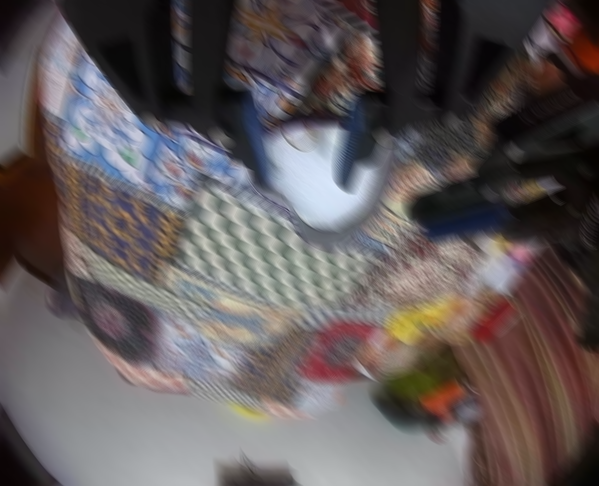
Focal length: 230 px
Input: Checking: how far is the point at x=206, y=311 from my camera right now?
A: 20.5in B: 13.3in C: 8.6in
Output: B: 13.3in
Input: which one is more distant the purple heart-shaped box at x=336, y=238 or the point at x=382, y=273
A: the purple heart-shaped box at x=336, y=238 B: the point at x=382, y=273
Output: B: the point at x=382, y=273
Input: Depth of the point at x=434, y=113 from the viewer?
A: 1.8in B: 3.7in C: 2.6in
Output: C: 2.6in
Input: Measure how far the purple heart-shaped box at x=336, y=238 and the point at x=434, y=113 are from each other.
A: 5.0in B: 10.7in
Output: A: 5.0in
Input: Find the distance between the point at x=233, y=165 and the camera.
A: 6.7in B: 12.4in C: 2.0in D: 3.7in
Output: A: 6.7in
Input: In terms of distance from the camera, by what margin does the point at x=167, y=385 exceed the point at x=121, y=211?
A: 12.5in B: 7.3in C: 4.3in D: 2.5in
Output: A: 12.5in
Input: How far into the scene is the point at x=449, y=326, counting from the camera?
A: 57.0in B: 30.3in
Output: B: 30.3in
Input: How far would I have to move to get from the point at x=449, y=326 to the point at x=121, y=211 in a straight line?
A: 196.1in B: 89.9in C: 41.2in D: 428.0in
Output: C: 41.2in
